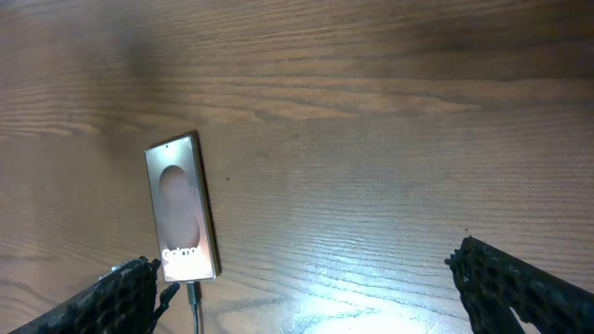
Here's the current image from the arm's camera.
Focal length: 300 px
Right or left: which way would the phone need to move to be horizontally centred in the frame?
Right.
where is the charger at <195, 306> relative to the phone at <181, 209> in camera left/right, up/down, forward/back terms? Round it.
2 cm to the right; 11 cm down; 0 cm back.
